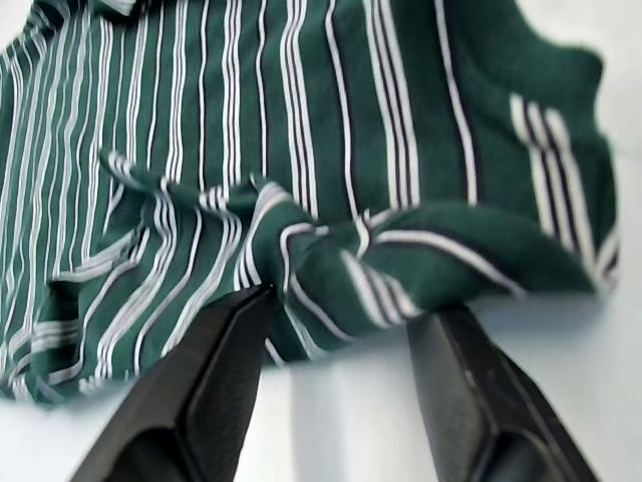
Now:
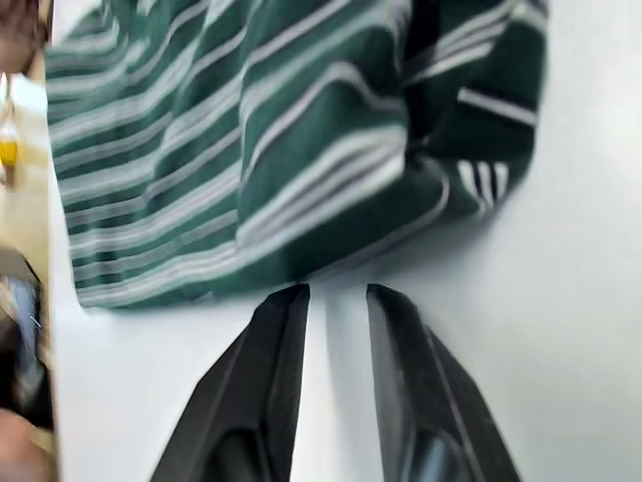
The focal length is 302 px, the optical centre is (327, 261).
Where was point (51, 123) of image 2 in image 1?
out of view
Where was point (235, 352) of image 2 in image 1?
on the gripper
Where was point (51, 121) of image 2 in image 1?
out of view
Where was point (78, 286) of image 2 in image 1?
out of view
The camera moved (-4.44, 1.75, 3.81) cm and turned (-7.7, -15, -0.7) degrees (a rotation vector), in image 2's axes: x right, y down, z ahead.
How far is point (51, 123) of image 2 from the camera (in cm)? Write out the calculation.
Match in image 1: out of view, so can't triangulate
Estimated depth ~ 22.6 cm
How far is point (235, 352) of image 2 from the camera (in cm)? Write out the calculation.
Match in image 1: it moves with the camera, so can't triangulate
Estimated depth ~ 6.5 cm
